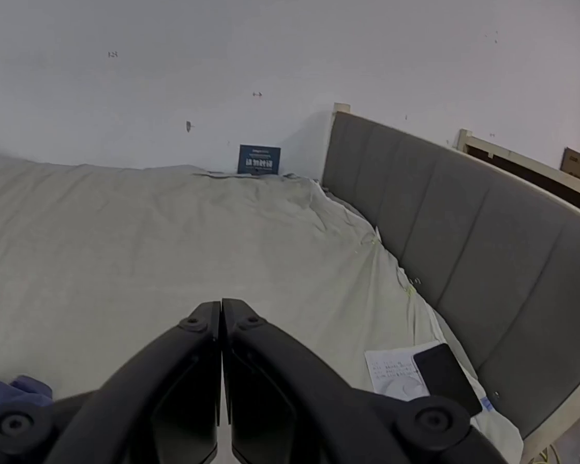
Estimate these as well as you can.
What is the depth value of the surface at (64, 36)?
Depth: 29.5 inches.
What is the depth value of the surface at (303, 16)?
Depth: 38.6 inches.
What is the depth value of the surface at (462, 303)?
Depth: 19.3 inches.
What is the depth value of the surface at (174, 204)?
Depth: 31.9 inches.
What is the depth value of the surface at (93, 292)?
Depth: 17.8 inches.
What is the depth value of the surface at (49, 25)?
Depth: 27.5 inches.
